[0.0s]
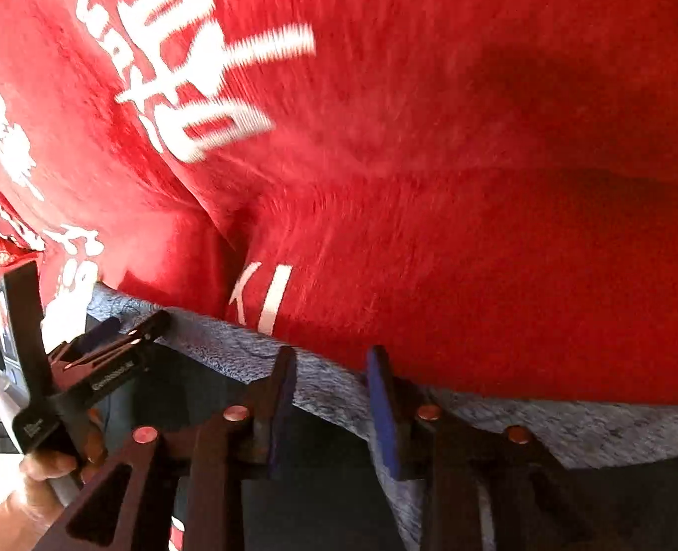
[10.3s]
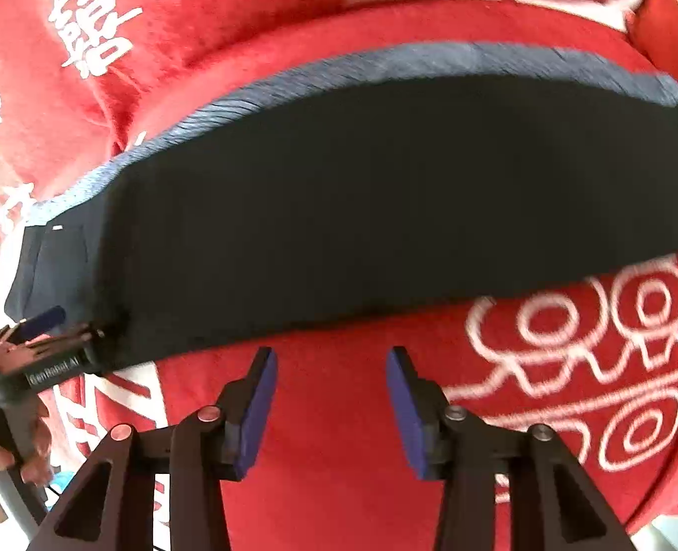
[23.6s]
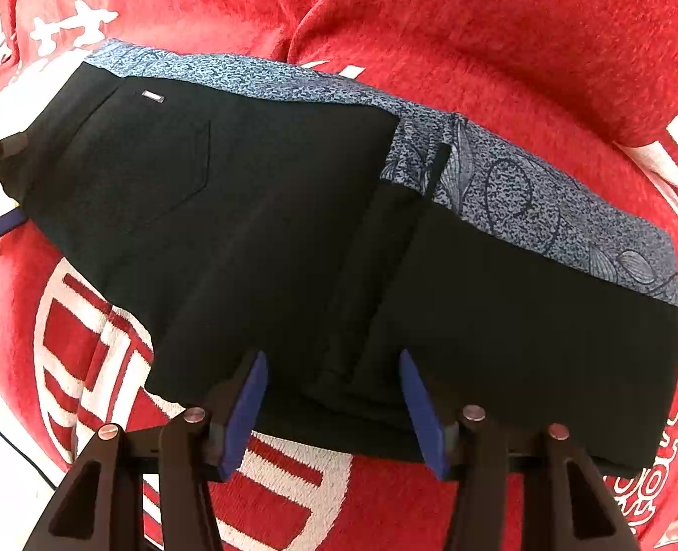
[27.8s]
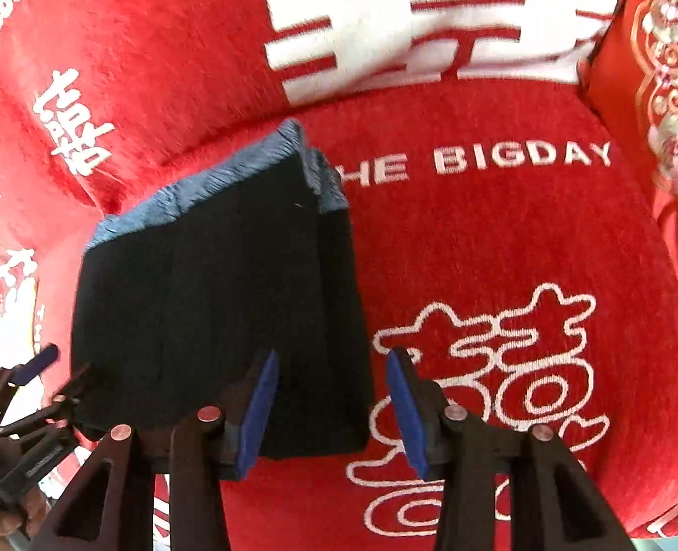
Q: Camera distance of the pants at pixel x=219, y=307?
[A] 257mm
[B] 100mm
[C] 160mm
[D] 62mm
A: C
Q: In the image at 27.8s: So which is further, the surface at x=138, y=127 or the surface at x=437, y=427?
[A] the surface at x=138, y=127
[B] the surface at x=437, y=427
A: A
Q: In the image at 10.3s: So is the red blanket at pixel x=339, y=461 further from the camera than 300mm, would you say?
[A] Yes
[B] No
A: B
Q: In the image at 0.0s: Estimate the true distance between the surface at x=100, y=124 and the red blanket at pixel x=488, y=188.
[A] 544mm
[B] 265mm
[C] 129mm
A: B
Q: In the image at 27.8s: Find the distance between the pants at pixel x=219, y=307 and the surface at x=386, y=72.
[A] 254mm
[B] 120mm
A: A
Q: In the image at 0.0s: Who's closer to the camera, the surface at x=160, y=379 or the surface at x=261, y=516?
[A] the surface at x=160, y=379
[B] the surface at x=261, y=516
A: B
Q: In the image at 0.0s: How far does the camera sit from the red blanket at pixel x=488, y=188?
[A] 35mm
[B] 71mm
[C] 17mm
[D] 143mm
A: D
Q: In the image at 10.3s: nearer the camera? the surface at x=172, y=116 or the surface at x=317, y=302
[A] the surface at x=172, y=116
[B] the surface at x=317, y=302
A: B
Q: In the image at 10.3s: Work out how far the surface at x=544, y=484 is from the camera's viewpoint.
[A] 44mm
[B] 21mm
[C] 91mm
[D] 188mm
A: A
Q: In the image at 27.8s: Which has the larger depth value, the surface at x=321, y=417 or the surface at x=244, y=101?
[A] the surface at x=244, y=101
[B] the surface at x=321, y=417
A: A
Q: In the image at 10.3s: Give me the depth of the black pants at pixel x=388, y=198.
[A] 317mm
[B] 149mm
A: B
